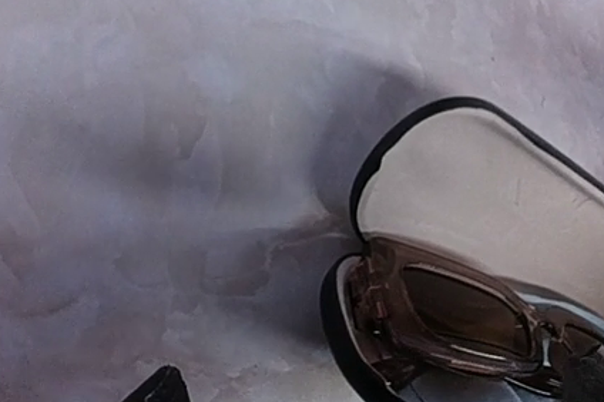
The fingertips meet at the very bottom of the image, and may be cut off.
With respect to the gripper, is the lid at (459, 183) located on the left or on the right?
right

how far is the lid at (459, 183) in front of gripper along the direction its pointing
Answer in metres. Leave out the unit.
0.071

